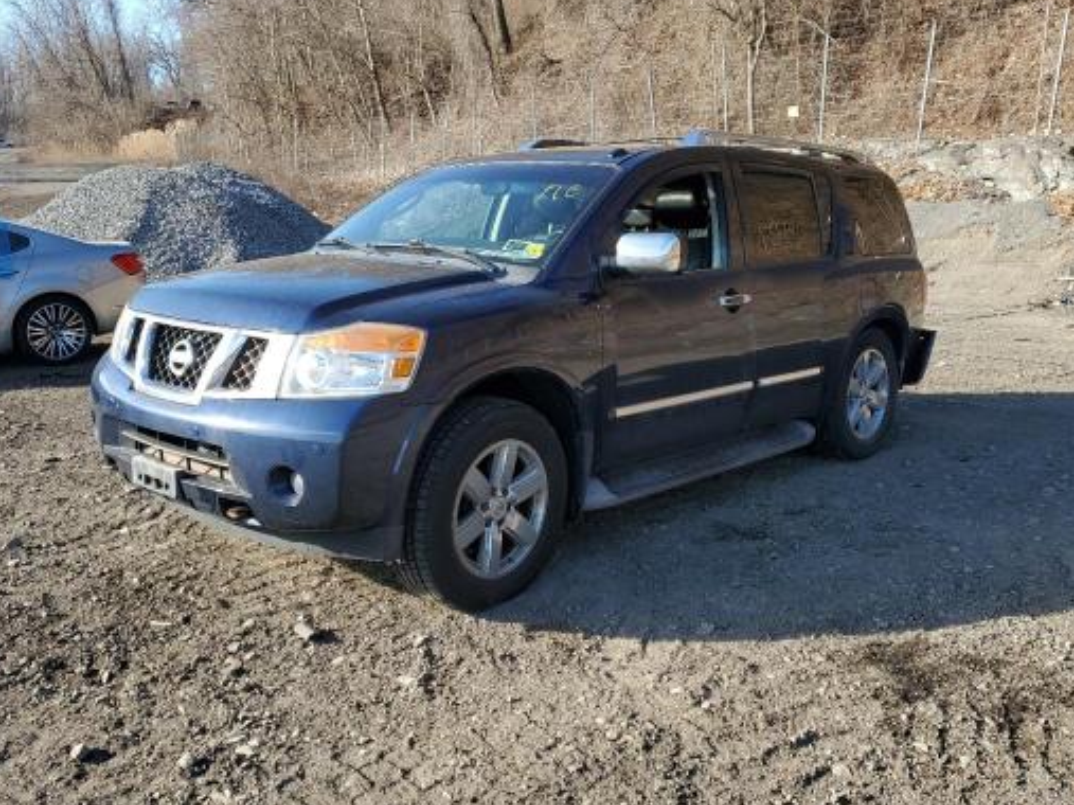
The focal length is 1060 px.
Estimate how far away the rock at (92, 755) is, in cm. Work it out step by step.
Edge pixels: (68, 756), (112, 753)
Physical size ~ 13.5 cm
Size in pixels = sqrt((112 - 68)**2 + (756 - 753)**2) = 44 px
Distance = focal length * physical size / size in pixels = 1060 * 13.5 / 44 = 325.2 cm
